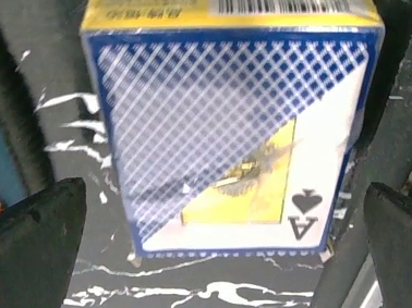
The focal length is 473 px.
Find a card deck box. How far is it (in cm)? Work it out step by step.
Location: (229, 123)
Edge pixels: (104, 121), (362, 119)
Span in the image = √((362 - 104)² + (121 - 119)²) = 258 px
True span ≈ 6.5 cm
Depth = focal length × true span / span in the image = 473 × 6.5 / 258 = 11.9 cm
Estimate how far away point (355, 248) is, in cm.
21.0
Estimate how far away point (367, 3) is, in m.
0.108
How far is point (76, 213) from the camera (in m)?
0.142
